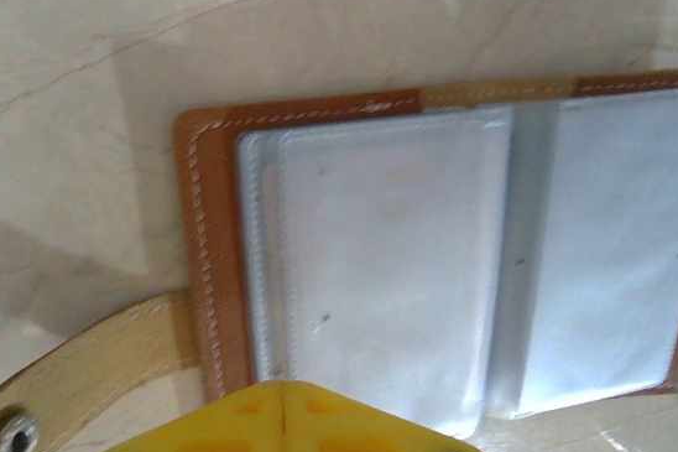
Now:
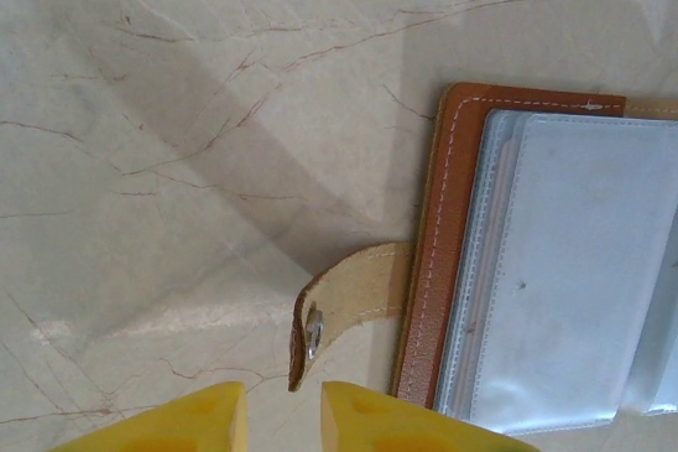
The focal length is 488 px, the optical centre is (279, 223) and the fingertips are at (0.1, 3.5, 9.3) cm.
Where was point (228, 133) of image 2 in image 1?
out of view
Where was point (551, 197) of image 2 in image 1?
[335, 220]
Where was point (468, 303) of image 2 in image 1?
[268, 344]
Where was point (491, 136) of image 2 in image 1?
[244, 165]
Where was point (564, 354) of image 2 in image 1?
[399, 376]
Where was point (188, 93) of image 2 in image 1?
out of view
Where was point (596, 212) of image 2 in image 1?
[398, 226]
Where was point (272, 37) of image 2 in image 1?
out of view
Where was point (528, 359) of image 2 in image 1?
[356, 388]
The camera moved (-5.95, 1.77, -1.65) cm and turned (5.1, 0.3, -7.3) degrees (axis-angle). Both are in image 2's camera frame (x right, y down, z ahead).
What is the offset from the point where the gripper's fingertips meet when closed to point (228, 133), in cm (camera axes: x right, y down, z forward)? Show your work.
In image 1: out of view, so can't triangulate
Estimated depth: about 11.0 cm
Right of the camera = (x - centre x) * depth / focal length = (228 - 279) * 11.0 / 488 = -1.1 cm
Down from the camera = (y - centre y) * depth / focal length = (133 - 223) * 11.0 / 488 = -2.0 cm
From the fingertips = (right, down, depth) - fingertips = (-1.1, -2.0, 11.0) - (0.1, 3.5, 9.3) = (-1.2, -5.5, 1.7) cm
Between the fingers? no
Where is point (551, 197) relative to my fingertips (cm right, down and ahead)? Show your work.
In image 1: (335, 220)
Lens distortion: small
Corrected for the turn = (335, 220) rotated by (-5.1, -0.3, 7.3) degrees = (330, 270)
Disparity in x = 330 - 551 = -221 px
Pixels from centre = 330 - 279 = 51 px
Depth = (focal length * move right - pixels from centre * move ahead) / disparity = (488 * (-5.95) - 51 * (-1.65)) / (-221) = (-2903.6 - (-84.15)) / (-221) = -2819.45 / (-221) = 12.8 cm
Right of the camera = (x - centre x) * depth / focal length = (551 - 279) * 12.8 / 488 = 7.1 cm
Down from the camera = (y - centre y) * depth / focal length = (197 - 223) * 12.8 / 488 = -0.7 cm
From the fingertips = (right, down, depth) - fingertips = (7.1, -0.7, 12.8) - (0.1, 3.5, 9.3) = (7.0, -4.2, 3.5) cm
Between the fingers? no
